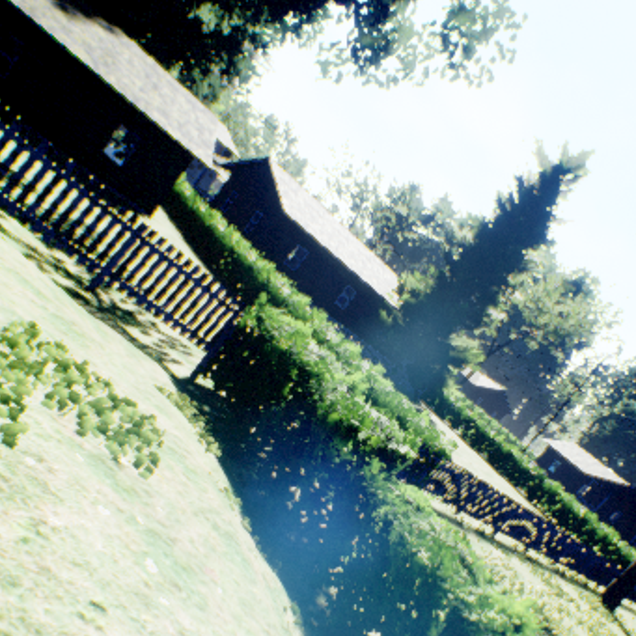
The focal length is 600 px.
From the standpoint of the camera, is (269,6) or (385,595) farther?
(269,6)

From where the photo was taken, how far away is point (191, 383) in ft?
38.3

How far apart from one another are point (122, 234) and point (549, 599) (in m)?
14.8

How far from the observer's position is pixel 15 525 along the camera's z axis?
8.66 feet

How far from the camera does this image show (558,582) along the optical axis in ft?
63.4

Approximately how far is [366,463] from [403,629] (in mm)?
2667

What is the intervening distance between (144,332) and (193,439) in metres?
5.64

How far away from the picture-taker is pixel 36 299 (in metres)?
7.02

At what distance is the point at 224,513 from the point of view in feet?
17.8

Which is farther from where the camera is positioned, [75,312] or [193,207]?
[193,207]

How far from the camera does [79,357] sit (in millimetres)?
6006

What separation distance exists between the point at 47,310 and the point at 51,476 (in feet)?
13.5

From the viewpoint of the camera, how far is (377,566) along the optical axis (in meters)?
6.30

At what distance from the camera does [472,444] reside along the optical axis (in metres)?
44.7

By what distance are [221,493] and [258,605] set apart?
92.8 inches

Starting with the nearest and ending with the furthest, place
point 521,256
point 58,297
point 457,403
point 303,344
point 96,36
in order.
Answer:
point 58,297
point 303,344
point 96,36
point 521,256
point 457,403

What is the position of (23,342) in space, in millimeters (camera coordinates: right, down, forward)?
(-2220, 236, 4801)

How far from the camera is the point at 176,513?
4.30m

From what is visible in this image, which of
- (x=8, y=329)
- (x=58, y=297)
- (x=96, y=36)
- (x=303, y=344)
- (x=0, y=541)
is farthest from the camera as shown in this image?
(x=96, y=36)

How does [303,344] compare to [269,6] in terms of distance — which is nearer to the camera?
[303,344]

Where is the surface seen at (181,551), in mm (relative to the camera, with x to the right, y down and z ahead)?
(-901, 1557, 3830)

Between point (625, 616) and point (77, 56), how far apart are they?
3200 cm

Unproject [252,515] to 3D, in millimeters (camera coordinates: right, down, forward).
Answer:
(-856, 2627, 7616)
